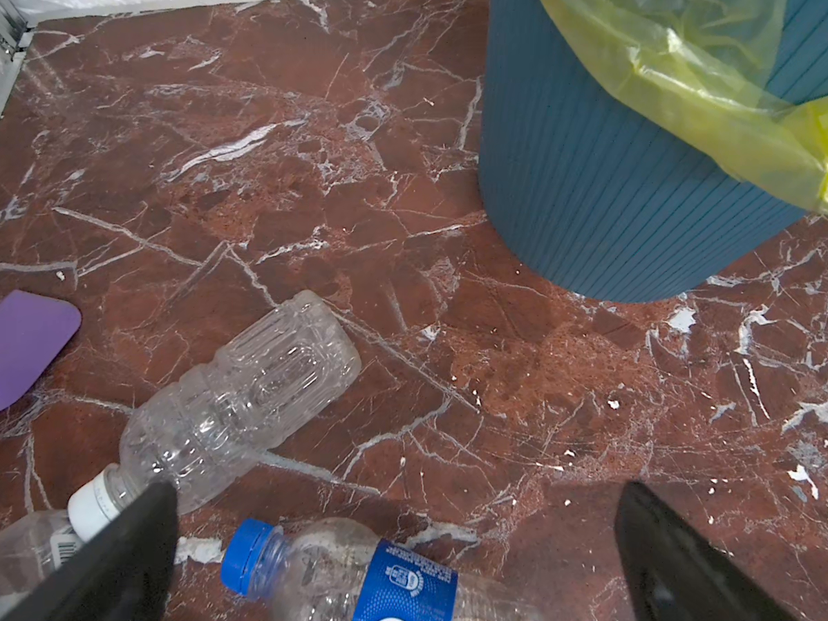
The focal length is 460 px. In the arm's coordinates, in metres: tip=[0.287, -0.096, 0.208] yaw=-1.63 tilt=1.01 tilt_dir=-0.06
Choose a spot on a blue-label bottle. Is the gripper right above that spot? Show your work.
Blue-label bottle: at (402, 603)
Where the gripper would land: (399, 530)
Error right in the picture ~ 0.002 m
Error up in the picture ~ -0.027 m
Picture right, in the arm's axes = (cos(yaw), sin(yaw)) = (cos(-1.63), sin(-1.63)) = (-0.059, -0.998)
Picture up, in the arm's axes = (-sin(yaw), cos(yaw)) = (0.998, -0.059)
Move = error right * picture right + error up * picture up = 0.002 * (-0.059, -0.998) + (-0.027) * (0.998, -0.059) = (-0.027, 0.000) m
Goal = tip + move = (0.287, -0.096) + (-0.027, 0.000) = (0.260, -0.096) m
Distance to move = sqrt((-0.027)**2 + 0.000**2) = 0.027 m
Lined up (within 0.02 m)? 0.027 >= 0.02, so no
